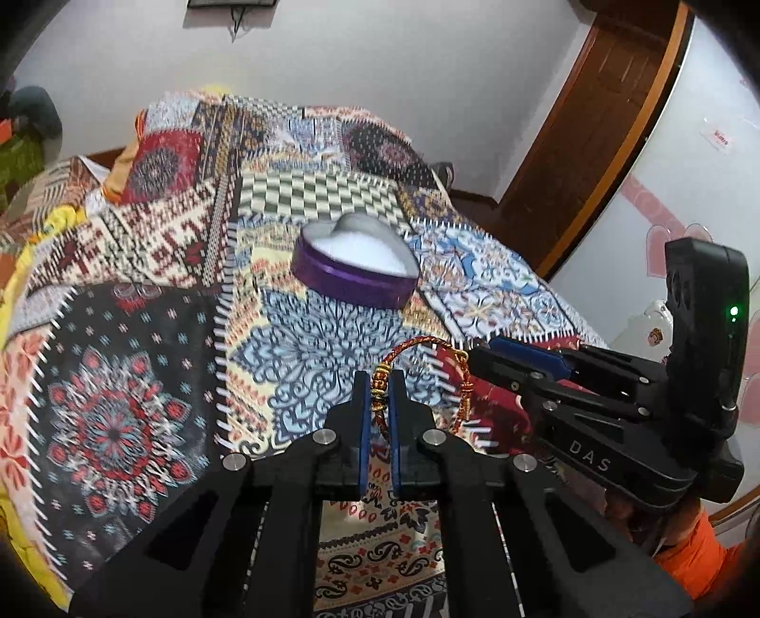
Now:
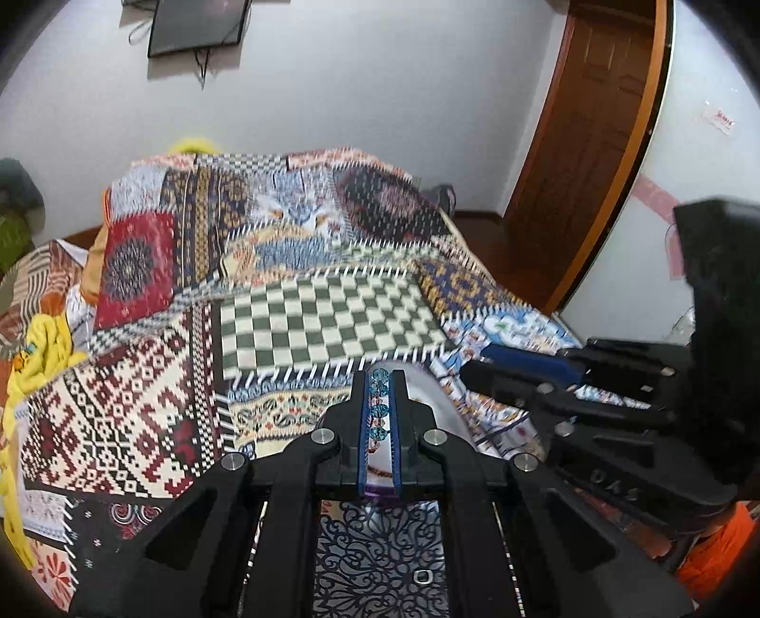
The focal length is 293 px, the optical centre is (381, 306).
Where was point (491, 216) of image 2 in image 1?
[487, 200]
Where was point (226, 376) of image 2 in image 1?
[240, 212]
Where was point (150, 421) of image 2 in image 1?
[169, 239]
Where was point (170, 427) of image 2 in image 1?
[185, 244]
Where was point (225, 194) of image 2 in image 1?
[248, 125]
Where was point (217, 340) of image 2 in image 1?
[237, 194]
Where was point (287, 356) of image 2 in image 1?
[287, 210]
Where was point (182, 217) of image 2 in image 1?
[208, 138]
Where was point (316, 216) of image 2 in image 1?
[322, 154]
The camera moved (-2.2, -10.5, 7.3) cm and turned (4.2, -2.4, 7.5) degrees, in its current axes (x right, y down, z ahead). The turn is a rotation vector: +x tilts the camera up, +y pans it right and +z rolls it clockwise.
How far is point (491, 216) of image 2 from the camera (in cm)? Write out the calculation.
In image 1: (487, 200)
Lens distortion: too large to triangulate
Depth ≈ 211.0 cm
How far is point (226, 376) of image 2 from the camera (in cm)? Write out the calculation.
In image 1: (240, 212)
Lens distortion: too large to triangulate
Depth ≈ 19.0 cm
